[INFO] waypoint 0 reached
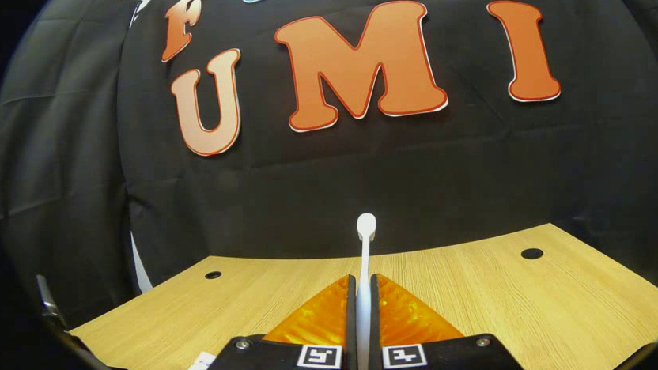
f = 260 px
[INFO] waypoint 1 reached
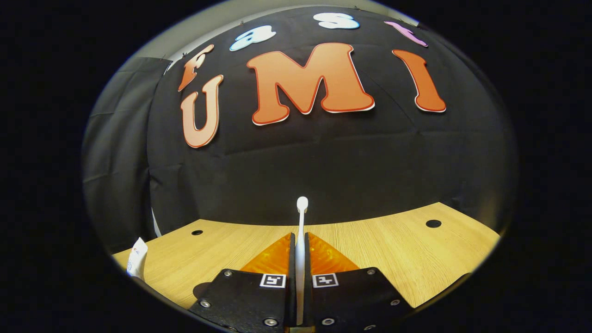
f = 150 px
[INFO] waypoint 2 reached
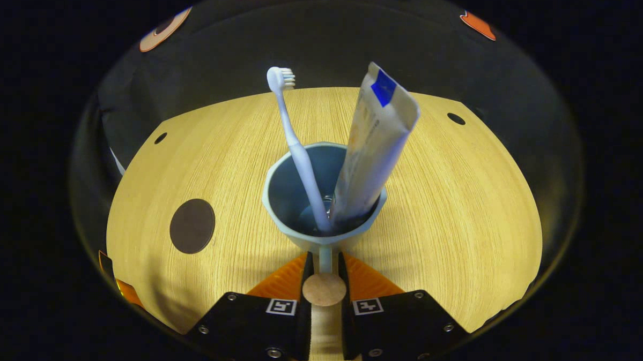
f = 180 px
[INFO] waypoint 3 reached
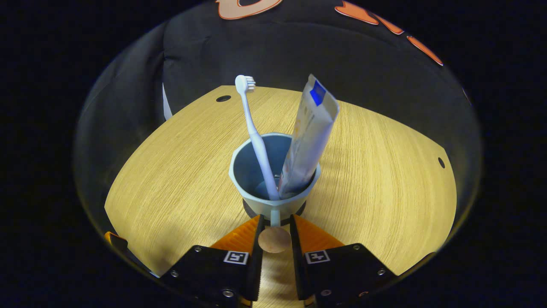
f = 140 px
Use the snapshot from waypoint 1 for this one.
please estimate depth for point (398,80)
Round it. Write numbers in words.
twenty-eight centimetres
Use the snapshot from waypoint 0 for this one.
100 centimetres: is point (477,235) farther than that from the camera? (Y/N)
N
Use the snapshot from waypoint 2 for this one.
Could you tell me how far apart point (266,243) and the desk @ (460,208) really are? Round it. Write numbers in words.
twenty-six centimetres
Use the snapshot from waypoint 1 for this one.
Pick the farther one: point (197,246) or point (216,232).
point (216,232)
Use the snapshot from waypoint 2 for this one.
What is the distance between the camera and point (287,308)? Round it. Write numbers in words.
six centimetres
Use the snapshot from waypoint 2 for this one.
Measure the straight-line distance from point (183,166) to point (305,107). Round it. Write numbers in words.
thirty centimetres
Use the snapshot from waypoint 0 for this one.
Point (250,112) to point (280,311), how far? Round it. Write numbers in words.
fifty-two centimetres
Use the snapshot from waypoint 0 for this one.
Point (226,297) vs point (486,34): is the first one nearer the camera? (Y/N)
N
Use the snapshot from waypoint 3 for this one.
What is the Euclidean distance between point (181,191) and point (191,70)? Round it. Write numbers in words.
sixty-two centimetres
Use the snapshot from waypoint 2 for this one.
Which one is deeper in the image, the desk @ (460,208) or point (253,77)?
point (253,77)
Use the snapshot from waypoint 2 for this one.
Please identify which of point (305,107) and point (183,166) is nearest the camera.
point (183,166)
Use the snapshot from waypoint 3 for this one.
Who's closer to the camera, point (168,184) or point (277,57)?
point (168,184)
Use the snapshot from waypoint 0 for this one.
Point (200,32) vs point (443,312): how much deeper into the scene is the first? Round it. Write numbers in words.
twenty centimetres
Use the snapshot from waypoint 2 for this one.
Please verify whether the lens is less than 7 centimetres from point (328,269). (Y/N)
N
